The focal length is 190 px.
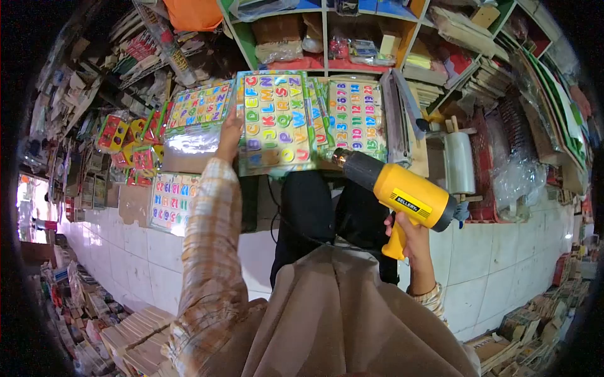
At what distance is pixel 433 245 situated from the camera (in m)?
0.904

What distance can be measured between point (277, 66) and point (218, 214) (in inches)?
25.70

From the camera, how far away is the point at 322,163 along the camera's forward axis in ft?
1.732

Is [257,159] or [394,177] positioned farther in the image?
[257,159]

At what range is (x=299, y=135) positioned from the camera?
19.76 inches

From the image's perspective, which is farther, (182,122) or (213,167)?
(182,122)

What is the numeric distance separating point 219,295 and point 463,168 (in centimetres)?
94.3

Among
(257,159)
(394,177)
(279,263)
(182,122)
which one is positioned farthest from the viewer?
(182,122)

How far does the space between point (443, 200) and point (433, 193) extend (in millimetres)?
22

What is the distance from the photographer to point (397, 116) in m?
0.572

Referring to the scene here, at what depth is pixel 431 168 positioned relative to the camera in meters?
1.618

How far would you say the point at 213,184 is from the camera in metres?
0.364

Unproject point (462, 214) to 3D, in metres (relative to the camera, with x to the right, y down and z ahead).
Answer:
(0.673, 0.107, 0.660)

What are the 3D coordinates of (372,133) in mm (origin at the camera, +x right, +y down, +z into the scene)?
(212, -195, 627)

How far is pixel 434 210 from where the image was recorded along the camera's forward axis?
261 millimetres

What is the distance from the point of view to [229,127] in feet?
1.349

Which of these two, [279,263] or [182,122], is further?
[182,122]

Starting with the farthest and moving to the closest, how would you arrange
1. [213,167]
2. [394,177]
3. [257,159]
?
1. [257,159]
2. [213,167]
3. [394,177]

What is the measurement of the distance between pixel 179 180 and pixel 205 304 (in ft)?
1.759

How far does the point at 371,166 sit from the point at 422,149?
46.1cm

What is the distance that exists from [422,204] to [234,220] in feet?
1.212

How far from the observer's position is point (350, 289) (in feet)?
1.062

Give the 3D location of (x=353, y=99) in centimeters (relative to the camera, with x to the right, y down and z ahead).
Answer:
(15.6, -33.8, 65.2)
